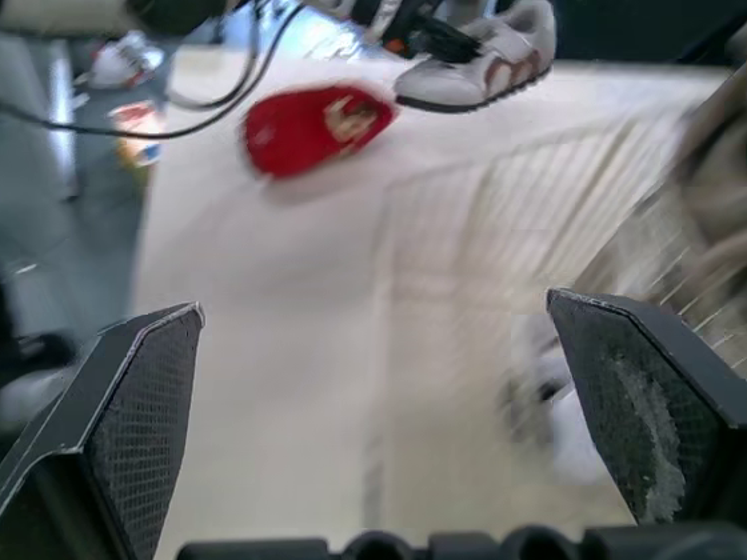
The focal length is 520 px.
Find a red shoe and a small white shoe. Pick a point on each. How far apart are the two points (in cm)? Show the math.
Red shoe: pixel (296, 130), depth ≈ 50.9 cm
Small white shoe: pixel (516, 39), depth ≈ 44.9 cm
Offset in the image plane ≈ 20.6 cm
Depth offset = 50.9 - 44.9 = 6.0 cm
Total distance = sqrt(offset in the image plane^2 + depth offset^2) = sqrt(20.6^2 + 6.0^2) = 21.5 cm
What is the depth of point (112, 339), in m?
0.08
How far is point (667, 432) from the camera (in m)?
0.07
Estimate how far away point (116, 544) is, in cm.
6.6
